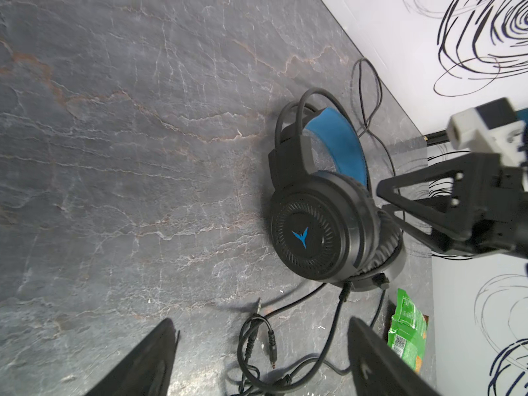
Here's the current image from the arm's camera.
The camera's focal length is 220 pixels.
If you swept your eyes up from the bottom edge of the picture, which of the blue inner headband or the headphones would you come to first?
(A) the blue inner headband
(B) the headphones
B

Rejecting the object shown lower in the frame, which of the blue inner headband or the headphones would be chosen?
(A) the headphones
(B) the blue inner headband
B

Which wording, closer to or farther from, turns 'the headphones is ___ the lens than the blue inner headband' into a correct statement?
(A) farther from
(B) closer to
B

